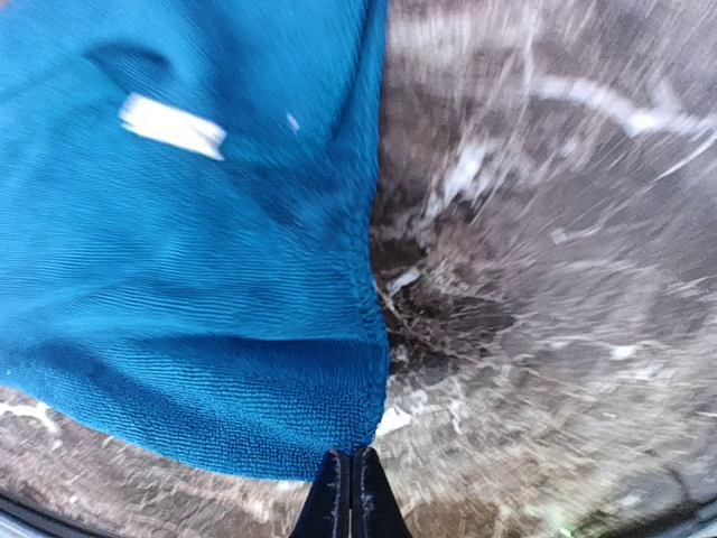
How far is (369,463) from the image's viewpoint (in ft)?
0.27

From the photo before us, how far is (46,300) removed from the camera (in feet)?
0.41

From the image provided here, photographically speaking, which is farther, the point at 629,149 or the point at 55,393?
the point at 55,393

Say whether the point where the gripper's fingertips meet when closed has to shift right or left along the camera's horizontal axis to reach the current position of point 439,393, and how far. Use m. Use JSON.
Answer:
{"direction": "right", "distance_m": 0.032}

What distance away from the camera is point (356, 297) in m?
0.12

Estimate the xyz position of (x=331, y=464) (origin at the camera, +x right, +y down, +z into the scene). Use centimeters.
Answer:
(-0.4, 4.6, 8.2)

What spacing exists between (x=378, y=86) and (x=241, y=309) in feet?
0.26

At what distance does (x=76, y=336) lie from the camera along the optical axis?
12.8 centimetres

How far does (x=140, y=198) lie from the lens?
0.362 ft

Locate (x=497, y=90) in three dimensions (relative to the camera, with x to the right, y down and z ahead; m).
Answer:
(0.044, -0.053, 0.098)

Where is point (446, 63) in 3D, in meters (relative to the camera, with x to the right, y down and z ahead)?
(0.028, -0.059, 0.097)

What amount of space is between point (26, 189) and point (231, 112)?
94mm

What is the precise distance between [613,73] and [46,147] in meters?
0.20

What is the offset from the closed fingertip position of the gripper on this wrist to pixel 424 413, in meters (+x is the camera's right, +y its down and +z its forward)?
(0.027, 0.000, 0.037)

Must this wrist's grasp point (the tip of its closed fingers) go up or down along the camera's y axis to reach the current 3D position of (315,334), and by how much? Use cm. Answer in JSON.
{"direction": "up", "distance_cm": 3.2}

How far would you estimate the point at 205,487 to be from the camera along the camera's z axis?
5.97 inches

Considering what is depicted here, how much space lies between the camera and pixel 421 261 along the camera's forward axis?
0.12 meters

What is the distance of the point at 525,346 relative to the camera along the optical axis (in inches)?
4.76

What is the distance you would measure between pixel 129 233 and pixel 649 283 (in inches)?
7.25

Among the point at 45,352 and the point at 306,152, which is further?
the point at 45,352

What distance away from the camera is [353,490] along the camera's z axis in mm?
76

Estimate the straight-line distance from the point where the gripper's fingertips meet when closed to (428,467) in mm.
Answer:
62

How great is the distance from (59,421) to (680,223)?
0.29 meters

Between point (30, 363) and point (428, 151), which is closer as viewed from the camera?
point (428, 151)

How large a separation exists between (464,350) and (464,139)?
67mm
